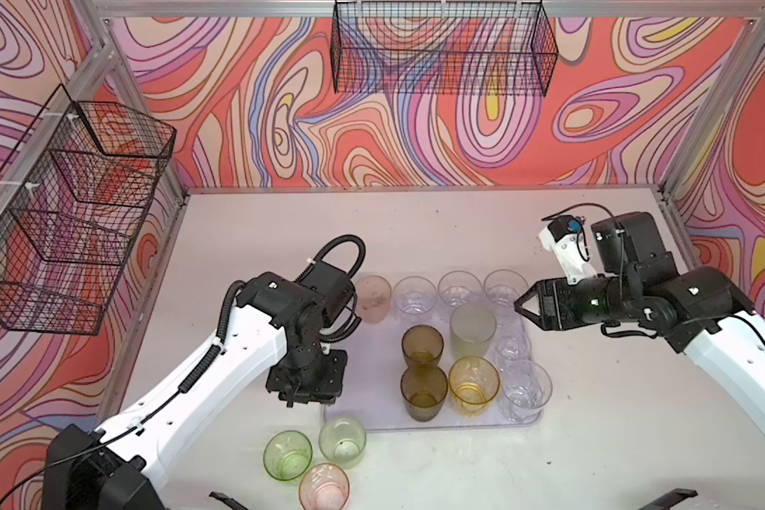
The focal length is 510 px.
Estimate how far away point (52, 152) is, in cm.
76.0
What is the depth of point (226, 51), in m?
1.00
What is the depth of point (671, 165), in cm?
122.3
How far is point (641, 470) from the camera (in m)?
0.83
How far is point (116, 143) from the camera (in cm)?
99.7
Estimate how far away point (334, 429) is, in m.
0.80
